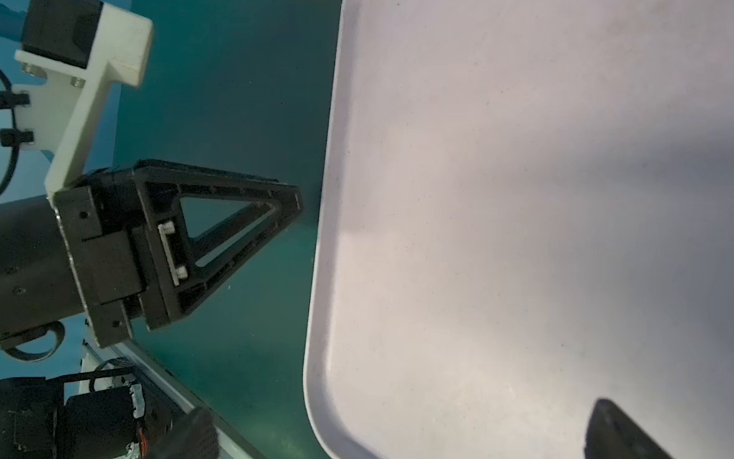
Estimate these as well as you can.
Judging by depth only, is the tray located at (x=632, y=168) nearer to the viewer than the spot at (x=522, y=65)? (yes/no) Yes
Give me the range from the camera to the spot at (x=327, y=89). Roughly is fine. 28 centimeters
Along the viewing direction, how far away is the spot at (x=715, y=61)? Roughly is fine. 12 centimeters
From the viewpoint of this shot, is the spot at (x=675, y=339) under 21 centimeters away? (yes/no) Yes
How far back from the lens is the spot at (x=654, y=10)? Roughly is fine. 14 centimeters
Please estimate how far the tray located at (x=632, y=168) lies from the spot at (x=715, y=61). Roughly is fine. 4 centimeters
